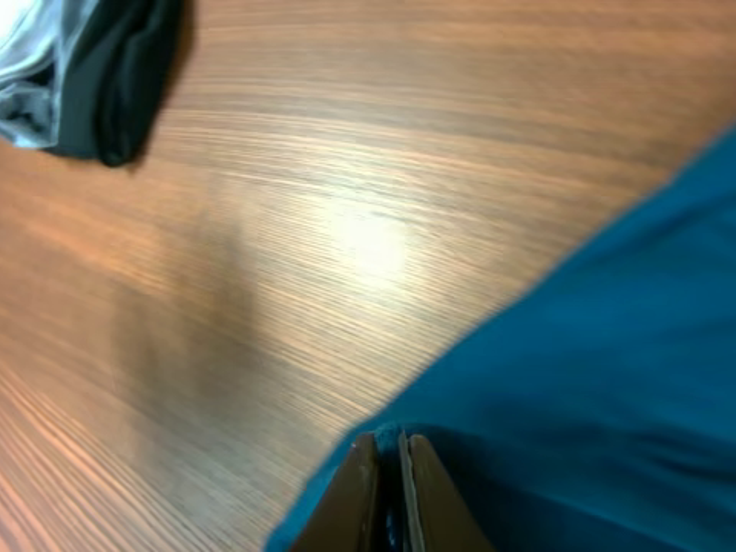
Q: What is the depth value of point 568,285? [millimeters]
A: 225 mm
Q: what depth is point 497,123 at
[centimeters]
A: 25.6 cm
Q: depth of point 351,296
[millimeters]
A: 287 mm
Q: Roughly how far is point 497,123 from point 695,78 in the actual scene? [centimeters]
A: 9.1 cm
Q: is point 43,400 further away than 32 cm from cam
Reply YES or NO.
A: YES
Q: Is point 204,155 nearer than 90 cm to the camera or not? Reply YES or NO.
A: YES
